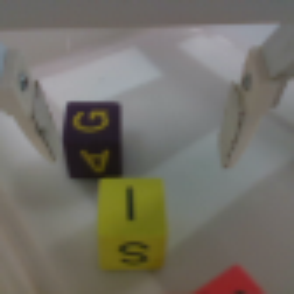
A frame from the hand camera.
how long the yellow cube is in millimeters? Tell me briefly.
Probably 44 millimeters.
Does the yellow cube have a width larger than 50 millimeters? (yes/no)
No
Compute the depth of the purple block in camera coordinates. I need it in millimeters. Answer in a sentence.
It's roughly 214 millimeters from the lens.
